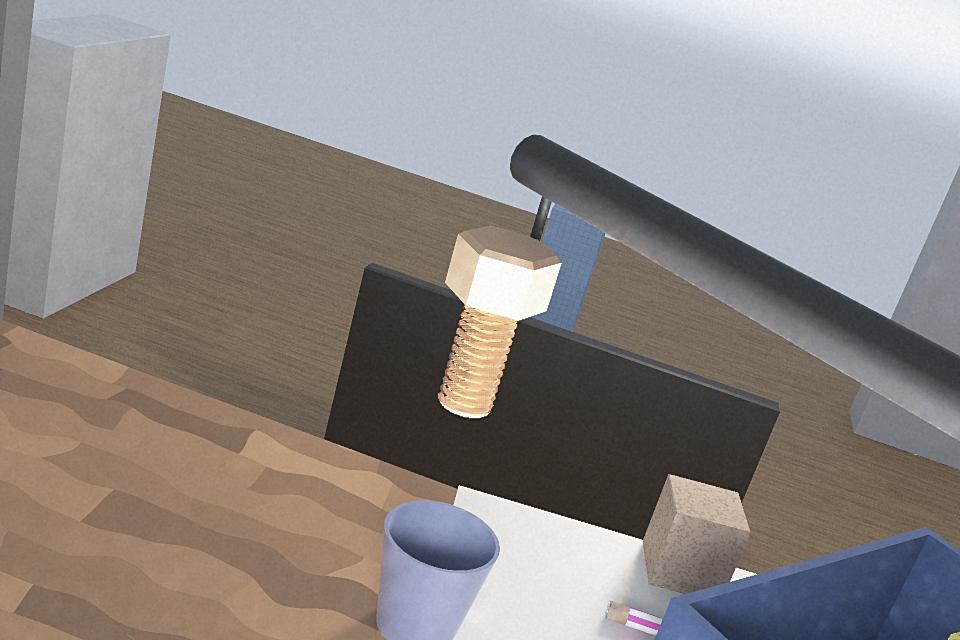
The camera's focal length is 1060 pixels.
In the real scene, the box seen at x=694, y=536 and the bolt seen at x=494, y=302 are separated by 703 mm, point to point.
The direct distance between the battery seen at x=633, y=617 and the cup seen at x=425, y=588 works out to 200 mm.
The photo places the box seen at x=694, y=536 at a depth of 865 mm.
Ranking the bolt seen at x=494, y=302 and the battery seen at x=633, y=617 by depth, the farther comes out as the battery.
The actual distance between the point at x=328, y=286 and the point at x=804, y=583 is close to 3147 mm.
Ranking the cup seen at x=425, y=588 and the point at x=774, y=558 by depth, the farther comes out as the point at x=774, y=558.
